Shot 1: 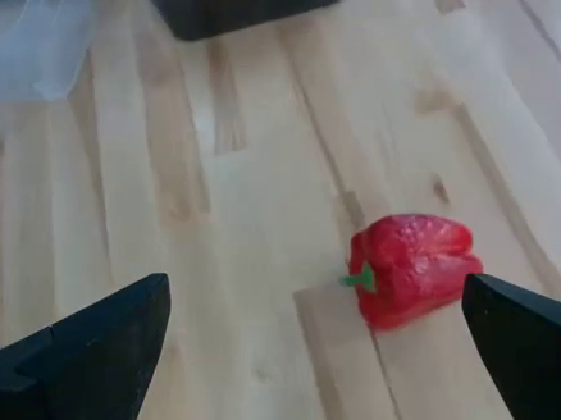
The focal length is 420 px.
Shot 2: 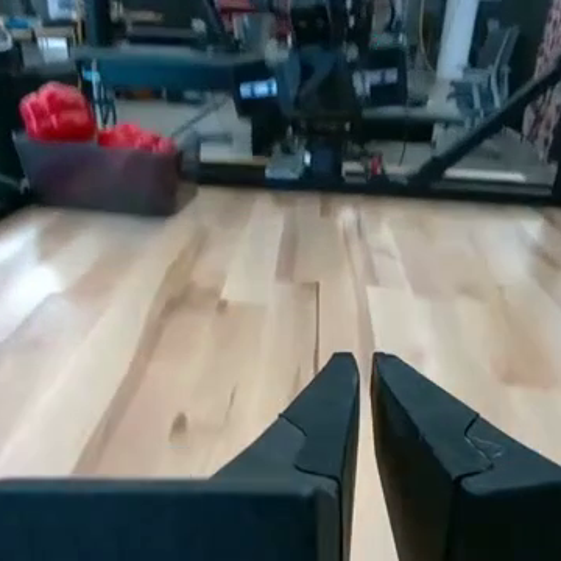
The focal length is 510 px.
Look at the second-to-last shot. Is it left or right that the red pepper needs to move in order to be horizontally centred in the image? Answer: Left
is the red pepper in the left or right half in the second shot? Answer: Left
